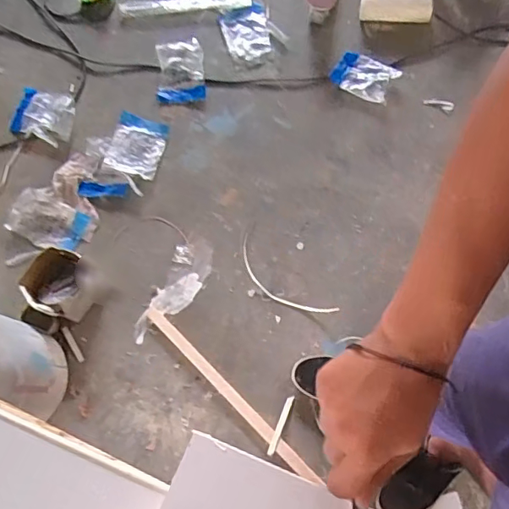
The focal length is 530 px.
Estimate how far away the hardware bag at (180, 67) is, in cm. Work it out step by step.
Edge pixels: (180, 41), (180, 105)
True span ≈ 18.4 cm
Span in the image = 105 - 41 = 64 px
Depth = focal length * true span / span in the image = 530 * 18.4 / 64 = 152.4 cm
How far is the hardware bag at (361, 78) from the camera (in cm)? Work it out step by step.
Edge pixels: (329, 74), (385, 98)
True span ≈ 17.3 cm
Span in the image = sqrt((385 - 329)^2 + (98 - 74)^2) = 61 px
Depth = focal length * true span / span in the image = 530 * 17.3 / 61 = 150.3 cm
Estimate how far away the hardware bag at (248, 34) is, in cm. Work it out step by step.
Edge pixels: (238, 9), (256, 65)
True span ≈ 17.3 cm
Span in the image = sqrt((256 - 238)^2 + (65 - 9)^2) = 59 px
Depth = focal length * true span / span in the image = 530 * 17.3 / 59 = 155.4 cm
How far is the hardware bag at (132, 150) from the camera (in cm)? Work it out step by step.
Edge pixels: (146, 119), (126, 175)
True span ≈ 16.4 cm
Span in the image = sqrt((146 - 126)^2 + (175 - 119)^2) = 59 px
Depth = focal length * true span / span in the image = 530 * 16.4 / 59 = 147.3 cm
